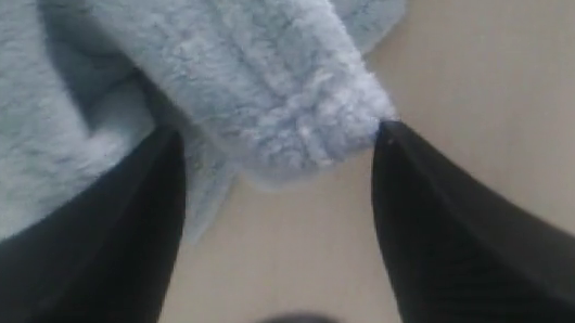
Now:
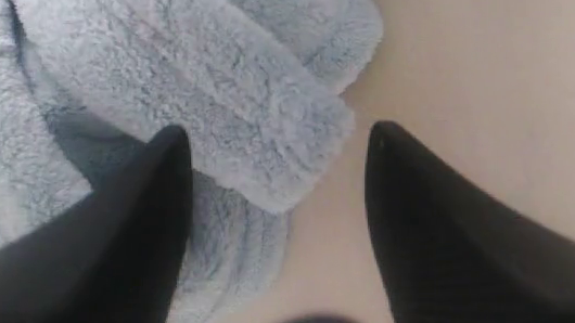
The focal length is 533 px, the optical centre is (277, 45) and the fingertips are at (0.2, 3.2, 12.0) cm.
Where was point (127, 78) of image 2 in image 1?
[155, 1]
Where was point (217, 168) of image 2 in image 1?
[215, 131]
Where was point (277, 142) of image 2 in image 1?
[300, 121]
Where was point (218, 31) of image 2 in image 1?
out of view
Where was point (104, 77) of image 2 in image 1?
out of view
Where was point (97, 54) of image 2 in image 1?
out of view
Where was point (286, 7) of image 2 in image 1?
out of view
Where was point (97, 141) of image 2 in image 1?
[81, 52]
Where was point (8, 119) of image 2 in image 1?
out of view
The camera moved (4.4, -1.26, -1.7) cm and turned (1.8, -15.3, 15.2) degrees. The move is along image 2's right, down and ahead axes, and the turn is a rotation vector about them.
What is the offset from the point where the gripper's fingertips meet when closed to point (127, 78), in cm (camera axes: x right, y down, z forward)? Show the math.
Same point in image 1: (155, 1)
Lens distortion: small
Corrected for the turn = (155, 1) rotated by (-1.8, 15.3, -15.2) degrees = (293, 33)
Parallax in x = 293 - 127 = 166 px
Pixels from centre = 293 - 277 = 16 px
Depth = (focal length * move right - pixels from centre * move ahead) / parallax = (533 * 4.4 - 16 * (-1.7)) / 166 = (2345.2 - (-27.2)) / 166 = 2372.4 / 166 = 14.3 cm
Right of the camera = (x - centre x) * depth / focal length = (127 - 277) * 14.3 / 533 = -4.0 cm
Down from the camera = (y - centre y) * depth / focal length = (78 - 45) * 14.3 / 533 = 0.9 cm
From the fingertips = (right, down, depth) - fingertips = (-4.0, 0.9, 14.3) - (0.2, 3.2, 12.0) = (-4.2, -2.3, 2.3) cm
Between the fingers? no
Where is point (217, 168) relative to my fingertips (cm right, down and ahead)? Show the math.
Same point in image 1: (215, 131)
Lens distortion: small
Corrected for the turn = (215, 131) rotated by (-1.8, 15.3, -15.2) degrees = (384, 144)
Parallax in x = 384 - 217 = 167 px
Pixels from centre = 384 - 277 = 107 px
Depth = (focal length * move right - pixels from centre * move ahead) / parallax = (533 * 4.4 - 107 * (-1.7)) / 167 = (2345.2 - (-181.9)) / 167 = 2527.1 / 167 = 15.1 cm
Right of the camera = (x - centre x) * depth / focal length = (217 - 277) * 15.1 / 533 = -1.7 cm
Down from the camera = (y - centre y) * depth / focal length = (168 - 45) * 15.1 / 533 = 3.5 cm
From the fingertips = (right, down, depth) - fingertips = (-1.7, 3.5, 15.1) - (0.2, 3.2, 12.0) = (-1.9, 0.3, 3.1) cm
Between the fingers? no
